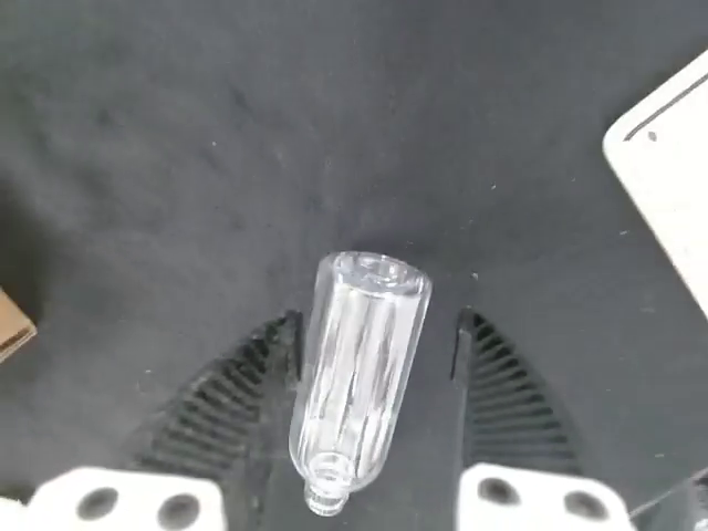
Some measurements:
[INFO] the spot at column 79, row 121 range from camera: 192 mm
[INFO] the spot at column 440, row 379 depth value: 227 mm
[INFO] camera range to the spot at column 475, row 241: 204 mm
